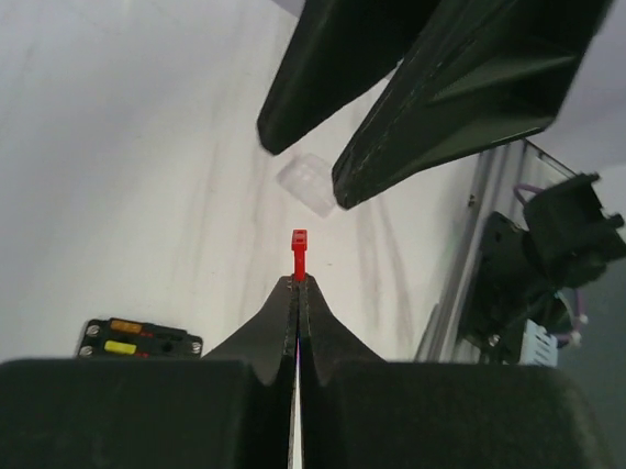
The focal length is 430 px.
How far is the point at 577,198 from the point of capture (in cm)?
38.9

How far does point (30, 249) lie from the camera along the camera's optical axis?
0.318 meters

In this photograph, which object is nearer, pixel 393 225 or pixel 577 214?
pixel 577 214

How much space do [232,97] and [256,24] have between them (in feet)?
0.520

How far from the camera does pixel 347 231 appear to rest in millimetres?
453

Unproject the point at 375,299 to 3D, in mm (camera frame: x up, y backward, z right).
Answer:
(-63, -422, 60)

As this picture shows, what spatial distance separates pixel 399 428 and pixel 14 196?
39.3 centimetres

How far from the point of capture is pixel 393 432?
31 millimetres

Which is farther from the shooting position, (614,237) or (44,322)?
(614,237)

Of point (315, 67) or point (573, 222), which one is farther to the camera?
point (573, 222)

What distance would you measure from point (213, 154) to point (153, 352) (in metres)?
0.214

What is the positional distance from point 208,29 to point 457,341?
1.546 feet

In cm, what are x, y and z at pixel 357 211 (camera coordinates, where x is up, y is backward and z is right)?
(2.5, -47.2, 4.8)

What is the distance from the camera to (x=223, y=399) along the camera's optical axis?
3.4 cm

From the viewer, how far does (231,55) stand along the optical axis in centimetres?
52.7

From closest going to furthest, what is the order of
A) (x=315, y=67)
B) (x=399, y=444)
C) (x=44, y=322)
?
1. (x=399, y=444)
2. (x=315, y=67)
3. (x=44, y=322)

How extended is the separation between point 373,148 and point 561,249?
13.48 inches

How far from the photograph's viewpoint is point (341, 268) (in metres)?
0.424

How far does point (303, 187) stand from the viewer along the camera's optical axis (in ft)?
1.505

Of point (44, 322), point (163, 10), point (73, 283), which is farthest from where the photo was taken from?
point (163, 10)

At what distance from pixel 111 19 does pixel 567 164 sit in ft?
2.273

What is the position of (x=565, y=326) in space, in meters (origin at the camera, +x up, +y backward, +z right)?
(-0.105, -0.494, 0.286)

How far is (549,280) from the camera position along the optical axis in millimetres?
426
